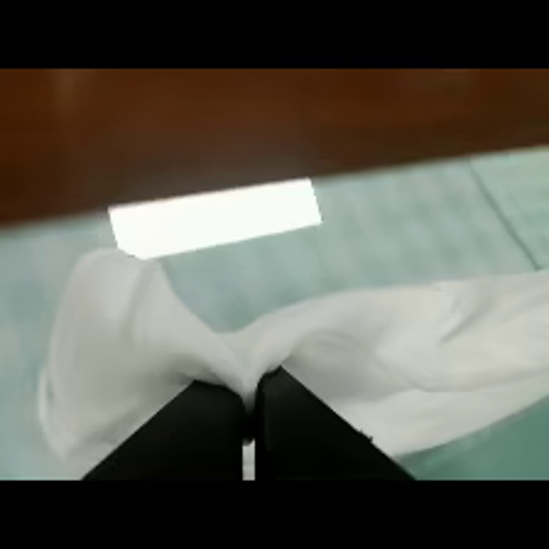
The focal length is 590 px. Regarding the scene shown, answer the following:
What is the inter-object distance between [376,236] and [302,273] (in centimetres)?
14.6

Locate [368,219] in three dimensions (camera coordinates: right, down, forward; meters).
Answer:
(0.160, -0.091, 0.831)

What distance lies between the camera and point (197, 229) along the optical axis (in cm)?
70.7

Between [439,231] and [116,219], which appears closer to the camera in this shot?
[116,219]

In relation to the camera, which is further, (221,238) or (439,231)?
(439,231)

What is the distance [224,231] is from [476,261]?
1.308 ft

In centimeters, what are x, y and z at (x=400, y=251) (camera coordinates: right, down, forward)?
(20.4, -4.6, 82.9)

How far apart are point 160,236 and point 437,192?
0.466 m

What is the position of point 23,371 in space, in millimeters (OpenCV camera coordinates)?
(-220, 83, 557)

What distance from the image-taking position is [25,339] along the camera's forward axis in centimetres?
58.1

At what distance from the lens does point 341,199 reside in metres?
0.825

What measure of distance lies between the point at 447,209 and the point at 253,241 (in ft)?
1.148

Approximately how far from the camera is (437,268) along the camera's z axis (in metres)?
0.835

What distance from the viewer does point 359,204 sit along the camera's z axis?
83.6 cm

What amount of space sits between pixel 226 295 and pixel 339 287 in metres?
0.154

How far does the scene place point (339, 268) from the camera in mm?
772

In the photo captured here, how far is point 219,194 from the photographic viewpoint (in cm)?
74.7

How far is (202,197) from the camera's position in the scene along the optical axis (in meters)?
0.735

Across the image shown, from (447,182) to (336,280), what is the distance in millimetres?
314

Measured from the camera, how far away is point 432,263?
0.837 meters
